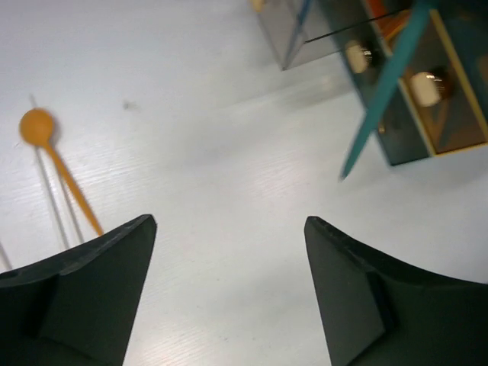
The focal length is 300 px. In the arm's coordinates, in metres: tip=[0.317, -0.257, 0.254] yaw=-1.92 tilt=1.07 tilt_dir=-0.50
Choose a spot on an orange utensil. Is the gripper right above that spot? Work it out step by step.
Orange utensil: at (36, 127)
Spot straight below the gripper: (186, 232)
Offset right in the image: about -0.177 m
Offset up in the image: about 0.117 m
Image right, in the arm's axes = (cos(yaw), sin(yaw)) = (cos(-1.92), sin(-1.92)) = (-0.342, -0.940)
Image up, in the arm's axes = (-sin(yaw), cos(yaw)) = (0.940, -0.342)
Move = offset right * image right + offset up * image up = -0.177 * (-0.342, -0.940) + 0.117 * (0.940, -0.342) = (0.171, 0.126) m
Goal = tip + move = (0.317, -0.257) + (0.171, 0.126) = (0.488, -0.131) m
Distance to move = sqrt(0.171^2 + 0.126^2) = 0.212 m
Lined up (within 0.02 m)? 0.212 >= 0.02, so no
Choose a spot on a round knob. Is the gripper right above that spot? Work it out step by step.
Round knob: at (431, 85)
Spot straight below the gripper: (186, 232)
Offset right in the image: about 0.253 m
Offset up in the image: about 0.161 m
Image right, in the arm's axes = (cos(yaw), sin(yaw)) = (cos(-1.92), sin(-1.92)) = (-0.342, -0.940)
Image up, in the arm's axes = (-sin(yaw), cos(yaw)) = (0.940, -0.342)
Move = offset right * image right + offset up * image up = 0.253 * (-0.342, -0.940) + 0.161 * (0.940, -0.342) = (0.065, -0.293) m
Goal = tip + move = (0.317, -0.257) + (0.065, -0.293) = (0.382, -0.550) m
Distance to move = sqrt(0.065^2 + (-0.293)^2) = 0.300 m
Lined up (within 0.02 m)? 0.300 >= 0.02, so no
